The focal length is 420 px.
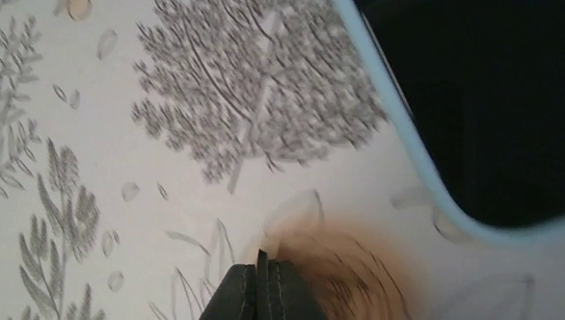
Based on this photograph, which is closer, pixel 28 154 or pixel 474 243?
pixel 474 243

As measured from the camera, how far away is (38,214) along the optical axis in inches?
4.52

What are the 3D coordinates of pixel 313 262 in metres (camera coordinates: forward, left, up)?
(0.097, -0.007, -0.024)

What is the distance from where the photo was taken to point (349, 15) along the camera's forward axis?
92mm

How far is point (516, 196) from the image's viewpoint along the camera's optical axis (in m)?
0.085

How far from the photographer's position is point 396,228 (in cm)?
9.3

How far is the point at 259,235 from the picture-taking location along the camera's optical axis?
100mm

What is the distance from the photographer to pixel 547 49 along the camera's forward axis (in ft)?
0.272

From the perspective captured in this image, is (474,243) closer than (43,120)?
Yes

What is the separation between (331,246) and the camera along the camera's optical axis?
0.316ft

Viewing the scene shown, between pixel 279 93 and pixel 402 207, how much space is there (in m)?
0.038

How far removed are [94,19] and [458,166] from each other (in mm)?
97

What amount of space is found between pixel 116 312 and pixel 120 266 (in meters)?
0.013

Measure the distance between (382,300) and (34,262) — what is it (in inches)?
3.78

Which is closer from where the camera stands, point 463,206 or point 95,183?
point 463,206

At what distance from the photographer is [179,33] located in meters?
0.102

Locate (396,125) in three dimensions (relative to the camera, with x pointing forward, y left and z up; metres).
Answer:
(0.091, -0.025, 0.008)

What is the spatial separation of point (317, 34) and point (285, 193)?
37mm

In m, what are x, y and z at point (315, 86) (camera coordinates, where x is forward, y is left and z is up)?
(0.095, -0.007, 0.017)

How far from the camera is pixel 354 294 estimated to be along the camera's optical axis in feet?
0.315
